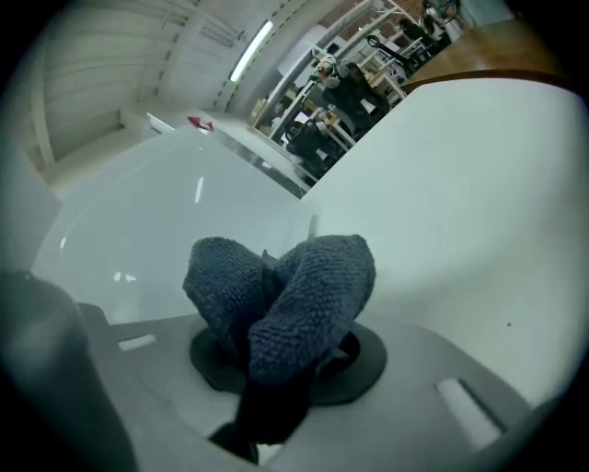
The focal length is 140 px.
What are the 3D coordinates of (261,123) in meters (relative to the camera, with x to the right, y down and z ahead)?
(-0.625, -2.132, 2.238)

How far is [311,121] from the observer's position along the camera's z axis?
4.554 ft

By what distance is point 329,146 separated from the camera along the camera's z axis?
1.57 metres

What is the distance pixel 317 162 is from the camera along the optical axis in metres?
1.67

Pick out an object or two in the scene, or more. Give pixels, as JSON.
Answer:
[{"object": "bunched cloth", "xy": [284, 286]}]

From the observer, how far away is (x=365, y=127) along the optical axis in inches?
45.13

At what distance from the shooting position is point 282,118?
2.02 meters

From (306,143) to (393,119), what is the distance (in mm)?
1562

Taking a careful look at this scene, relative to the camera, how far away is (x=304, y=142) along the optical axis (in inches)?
58.65

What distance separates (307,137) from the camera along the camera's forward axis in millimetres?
1458

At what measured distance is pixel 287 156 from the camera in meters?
2.34

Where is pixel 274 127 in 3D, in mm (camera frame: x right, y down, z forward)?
(-359, -1969, 2188)
